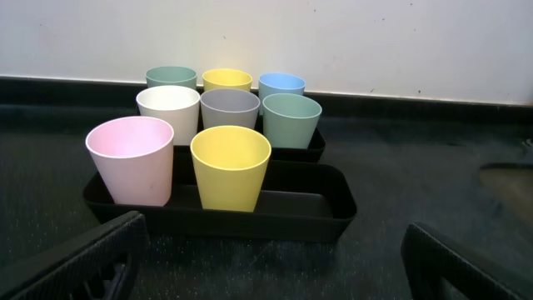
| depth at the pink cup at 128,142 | 0.299 m. |
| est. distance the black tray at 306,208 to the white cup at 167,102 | 0.236 m. |
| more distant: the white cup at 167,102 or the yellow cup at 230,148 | The white cup. |
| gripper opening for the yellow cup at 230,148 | 0.067 m. |
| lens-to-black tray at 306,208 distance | 0.330 m. |
